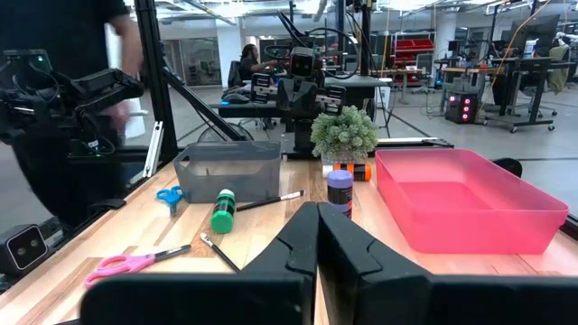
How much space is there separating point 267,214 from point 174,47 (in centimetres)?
504.5

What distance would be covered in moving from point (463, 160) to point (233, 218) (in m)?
0.46

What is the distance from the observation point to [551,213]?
0.35m

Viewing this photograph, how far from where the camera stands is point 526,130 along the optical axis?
168.99 inches

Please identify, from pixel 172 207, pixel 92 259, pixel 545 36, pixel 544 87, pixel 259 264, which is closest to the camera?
pixel 259 264

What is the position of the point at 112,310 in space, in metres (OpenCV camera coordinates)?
(-0.022, 0.018, 0.037)

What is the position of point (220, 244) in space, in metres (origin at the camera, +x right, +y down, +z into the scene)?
(-0.099, 0.115, 0.422)

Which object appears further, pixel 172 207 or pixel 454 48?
pixel 454 48

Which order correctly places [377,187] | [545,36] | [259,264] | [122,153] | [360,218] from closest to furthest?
[259,264]
[360,218]
[377,187]
[122,153]
[545,36]

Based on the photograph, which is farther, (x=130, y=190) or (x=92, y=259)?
(x=130, y=190)

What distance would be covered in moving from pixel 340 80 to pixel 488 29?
481.6 cm

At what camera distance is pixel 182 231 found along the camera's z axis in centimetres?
45.6

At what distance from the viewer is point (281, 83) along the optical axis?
55.1 cm

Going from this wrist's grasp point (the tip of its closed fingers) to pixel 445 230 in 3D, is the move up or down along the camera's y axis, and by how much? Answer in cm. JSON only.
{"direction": "down", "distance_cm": 6.4}

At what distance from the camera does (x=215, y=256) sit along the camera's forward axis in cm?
39.5

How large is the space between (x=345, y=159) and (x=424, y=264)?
11.53 inches

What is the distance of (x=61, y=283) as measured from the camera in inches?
13.97

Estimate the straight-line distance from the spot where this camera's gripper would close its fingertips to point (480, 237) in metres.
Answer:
0.35

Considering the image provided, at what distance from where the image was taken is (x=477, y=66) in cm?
460.6

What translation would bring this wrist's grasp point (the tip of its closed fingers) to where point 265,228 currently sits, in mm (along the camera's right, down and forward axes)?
(-48, 82, 348)

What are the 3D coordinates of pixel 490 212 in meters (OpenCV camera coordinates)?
(0.241, 0.058, 0.349)

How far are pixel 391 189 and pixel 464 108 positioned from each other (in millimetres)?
5140

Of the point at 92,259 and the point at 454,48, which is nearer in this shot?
the point at 92,259

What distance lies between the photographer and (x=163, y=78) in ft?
2.34

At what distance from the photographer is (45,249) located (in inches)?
15.61

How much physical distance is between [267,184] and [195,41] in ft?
16.24

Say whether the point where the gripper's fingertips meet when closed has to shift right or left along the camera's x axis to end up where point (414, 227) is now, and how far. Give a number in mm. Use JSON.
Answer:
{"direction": "right", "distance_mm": 149}
